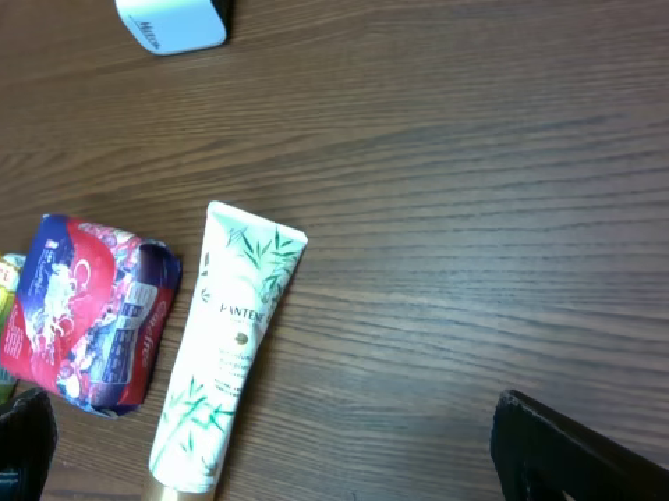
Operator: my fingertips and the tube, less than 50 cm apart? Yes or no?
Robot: yes
